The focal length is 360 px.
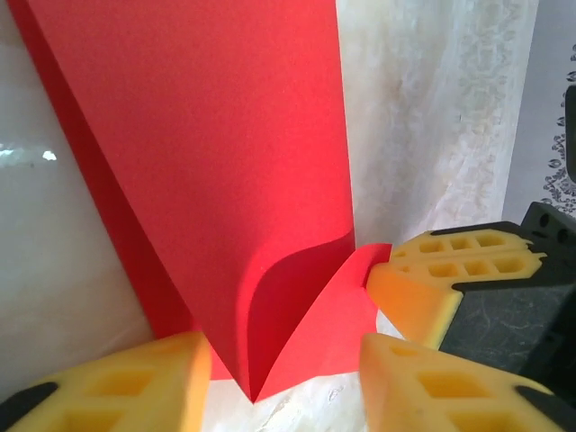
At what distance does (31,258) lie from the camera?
0.213ft

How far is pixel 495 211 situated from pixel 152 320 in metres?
0.473

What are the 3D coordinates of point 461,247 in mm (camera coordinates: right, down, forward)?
(68, 11, 133)

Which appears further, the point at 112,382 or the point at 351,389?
the point at 351,389

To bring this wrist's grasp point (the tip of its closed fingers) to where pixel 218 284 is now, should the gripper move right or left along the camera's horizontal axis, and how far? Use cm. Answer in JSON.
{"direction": "left", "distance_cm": 1.8}

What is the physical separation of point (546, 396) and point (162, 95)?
0.303ft

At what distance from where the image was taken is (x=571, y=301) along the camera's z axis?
100 millimetres

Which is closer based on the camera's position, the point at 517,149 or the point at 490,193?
the point at 490,193

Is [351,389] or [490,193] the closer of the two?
[351,389]

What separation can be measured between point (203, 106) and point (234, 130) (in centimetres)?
1.1

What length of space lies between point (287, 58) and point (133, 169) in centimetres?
5.6

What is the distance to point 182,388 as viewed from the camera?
68 mm

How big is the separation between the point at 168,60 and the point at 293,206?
0.189 feet

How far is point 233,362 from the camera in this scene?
0.346 feet

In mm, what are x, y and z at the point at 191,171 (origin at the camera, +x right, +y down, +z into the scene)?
(-22, -11, 84)

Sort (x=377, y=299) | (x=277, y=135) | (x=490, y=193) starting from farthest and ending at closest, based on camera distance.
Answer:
(x=490, y=193) > (x=377, y=299) > (x=277, y=135)

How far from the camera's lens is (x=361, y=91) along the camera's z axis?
0.142 meters

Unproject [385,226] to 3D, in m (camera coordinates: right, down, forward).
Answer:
(0.055, 0.004, 0.188)

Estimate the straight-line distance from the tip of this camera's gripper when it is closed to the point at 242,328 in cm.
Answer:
1.7

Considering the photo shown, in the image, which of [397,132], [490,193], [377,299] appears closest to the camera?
[377,299]

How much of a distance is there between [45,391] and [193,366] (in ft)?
0.086

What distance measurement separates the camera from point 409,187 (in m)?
0.204

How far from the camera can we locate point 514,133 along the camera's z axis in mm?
450

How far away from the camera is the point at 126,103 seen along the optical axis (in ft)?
0.231

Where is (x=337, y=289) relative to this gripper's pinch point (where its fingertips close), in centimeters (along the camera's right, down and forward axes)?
(2.0, -0.8, 3.8)

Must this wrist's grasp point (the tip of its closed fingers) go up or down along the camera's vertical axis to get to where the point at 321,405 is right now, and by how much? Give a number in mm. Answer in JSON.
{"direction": "down", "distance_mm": 56}

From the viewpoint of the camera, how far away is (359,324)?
0.150m
